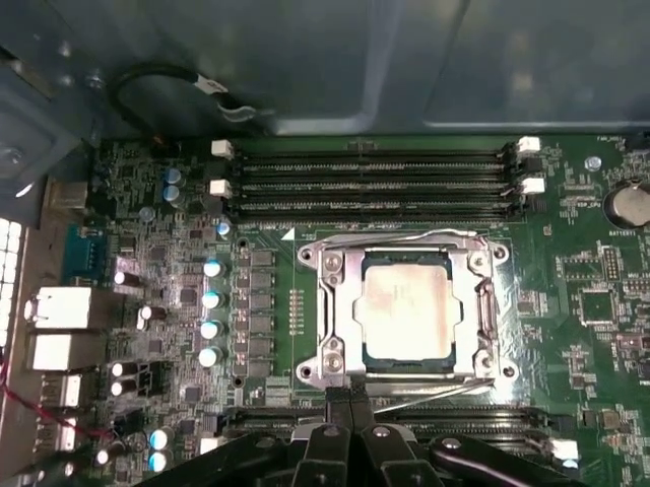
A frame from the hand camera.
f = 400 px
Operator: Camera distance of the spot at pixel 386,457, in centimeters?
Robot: 9.7 cm
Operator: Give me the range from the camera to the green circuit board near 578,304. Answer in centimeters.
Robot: 19.2 cm
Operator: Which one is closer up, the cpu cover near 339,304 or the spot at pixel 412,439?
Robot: the spot at pixel 412,439
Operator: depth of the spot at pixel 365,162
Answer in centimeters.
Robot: 20.4 cm
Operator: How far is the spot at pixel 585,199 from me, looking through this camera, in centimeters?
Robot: 20.1 cm
